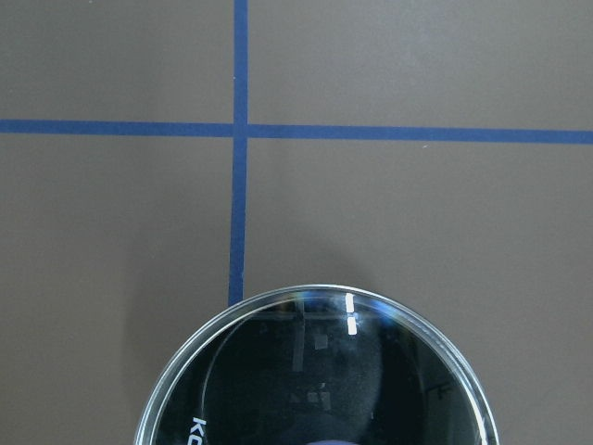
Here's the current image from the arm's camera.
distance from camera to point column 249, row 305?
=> I'd estimate 23.1 cm.
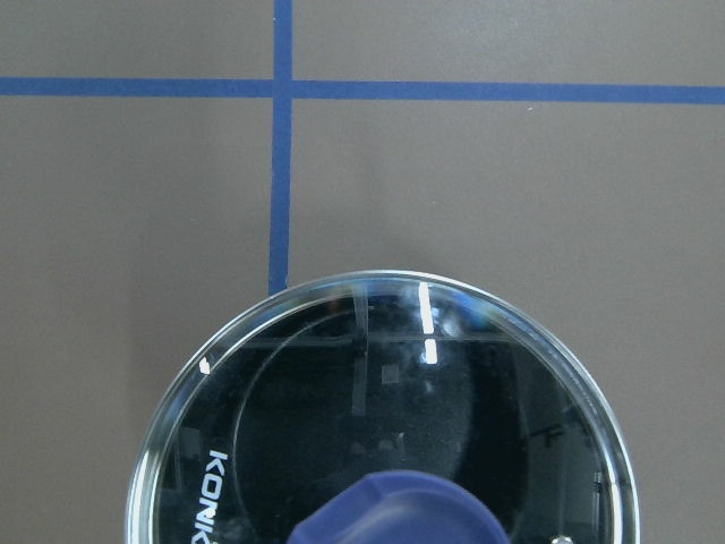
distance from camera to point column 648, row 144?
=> I'd estimate 28.9 cm.
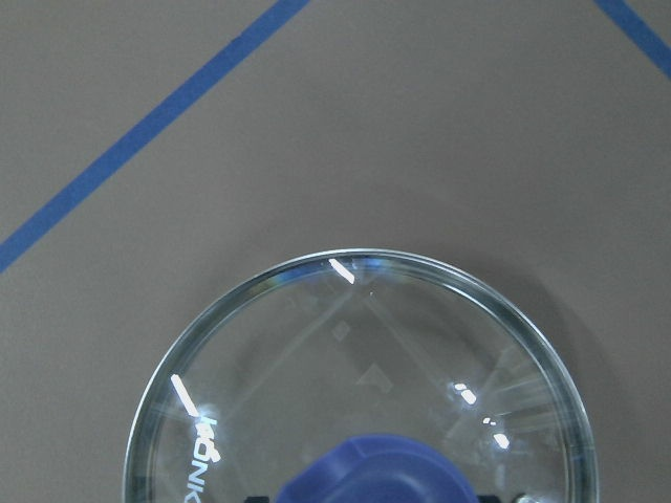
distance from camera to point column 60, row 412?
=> I'd estimate 22.3 cm.
